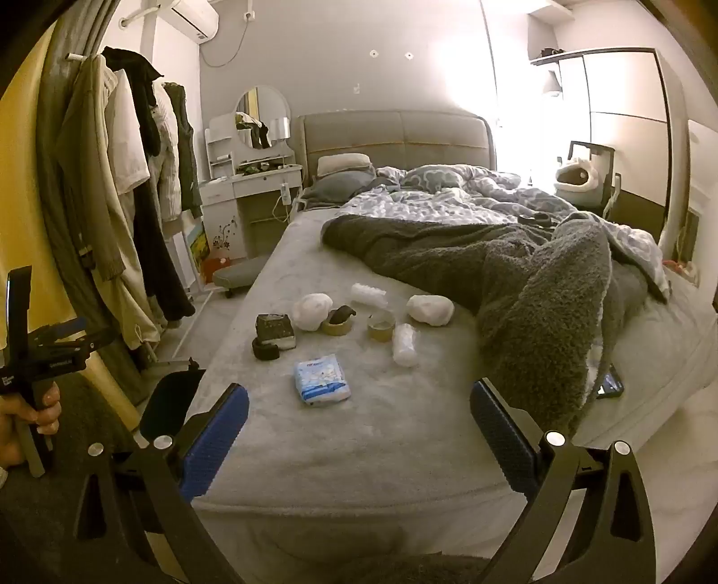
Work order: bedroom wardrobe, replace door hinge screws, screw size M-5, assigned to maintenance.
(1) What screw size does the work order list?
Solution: M-5
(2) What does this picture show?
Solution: It shows a bedroom with a large bed that has small items and rumpled blankets on it, clothes hanging on the left, and gripper jaws in the foreground.
(3) Which is farther out, the black roll near x=265, y=351 or the white dresser near x=251, y=188?
Solution: white dresser
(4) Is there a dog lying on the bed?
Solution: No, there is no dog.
(5) In this picture, how far from the camera is the dark packet near x=274, y=330 (m)? Digits only.
Solution: 0.397
(6) closest to cam between the spot at x=237, y=137 and the grey bed near x=404, y=449?
Solution: grey bed near x=404, y=449
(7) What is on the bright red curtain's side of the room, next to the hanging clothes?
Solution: The curtain is yellow, not red.
(8) Need to know how much deeper the clothes rack near x=134, y=202 is than the grey fleece blanket near x=538, y=288. Report lengths in m. Digits only.
Solution: 0.380
